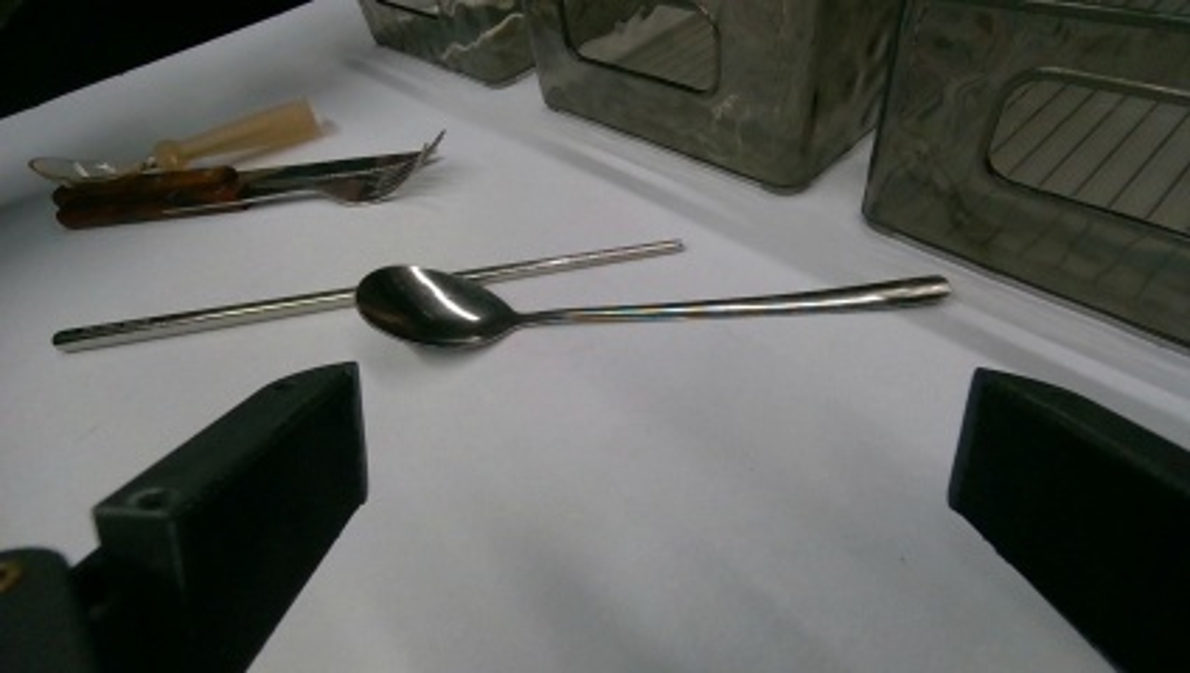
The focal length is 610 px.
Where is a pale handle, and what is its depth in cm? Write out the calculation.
Pixel: (282, 124)
Endpoints: (154, 157), (315, 117)
Span in the image = √((315 − 154)² + (157 − 117)²) = 166 px
True span ≈ 8.3 cm
Distance = focal length × true span / span in the image = 610 × 8.3 / 166 = 30.5 cm
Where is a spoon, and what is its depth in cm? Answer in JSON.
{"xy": [422, 304], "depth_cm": 19.6}
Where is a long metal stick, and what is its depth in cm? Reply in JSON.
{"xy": [122, 332], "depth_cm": 23.4}
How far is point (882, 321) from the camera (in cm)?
17.8
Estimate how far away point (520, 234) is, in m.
0.24
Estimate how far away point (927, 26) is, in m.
0.16
